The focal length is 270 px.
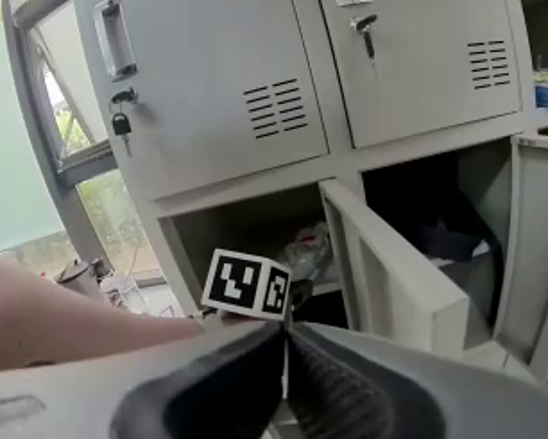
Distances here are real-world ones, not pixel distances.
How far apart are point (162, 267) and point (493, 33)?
0.60 m

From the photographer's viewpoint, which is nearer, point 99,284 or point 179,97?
point 179,97

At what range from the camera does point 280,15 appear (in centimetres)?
26.7

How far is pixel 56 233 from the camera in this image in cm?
138.2

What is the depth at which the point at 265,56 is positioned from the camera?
0.942 ft

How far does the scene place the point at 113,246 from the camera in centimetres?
138.9

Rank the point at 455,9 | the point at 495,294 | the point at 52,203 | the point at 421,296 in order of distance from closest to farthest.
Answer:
the point at 421,296 → the point at 455,9 → the point at 495,294 → the point at 52,203

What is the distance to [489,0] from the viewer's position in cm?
22.9

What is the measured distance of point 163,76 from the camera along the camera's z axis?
11.59 inches

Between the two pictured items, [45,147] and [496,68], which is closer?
[496,68]

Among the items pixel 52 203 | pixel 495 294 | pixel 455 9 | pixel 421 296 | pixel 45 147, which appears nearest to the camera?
pixel 421 296

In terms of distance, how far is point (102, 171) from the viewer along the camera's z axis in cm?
117.0

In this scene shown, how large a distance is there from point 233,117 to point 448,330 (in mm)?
301

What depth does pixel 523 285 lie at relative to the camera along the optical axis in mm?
365

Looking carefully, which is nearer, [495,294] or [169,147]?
[169,147]

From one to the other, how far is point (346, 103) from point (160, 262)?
364 mm

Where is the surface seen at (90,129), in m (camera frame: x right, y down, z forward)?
(-0.914, -0.426, 1.149)

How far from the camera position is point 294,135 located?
324 millimetres

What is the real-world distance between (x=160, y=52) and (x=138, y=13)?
6.3cm

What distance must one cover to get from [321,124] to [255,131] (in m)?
0.08

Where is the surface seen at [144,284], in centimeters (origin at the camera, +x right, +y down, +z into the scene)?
(-66.2, 33.8, 131.0)

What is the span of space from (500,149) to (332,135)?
0.31 m

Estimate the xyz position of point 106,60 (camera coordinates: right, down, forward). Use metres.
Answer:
(-0.220, -0.202, 0.283)
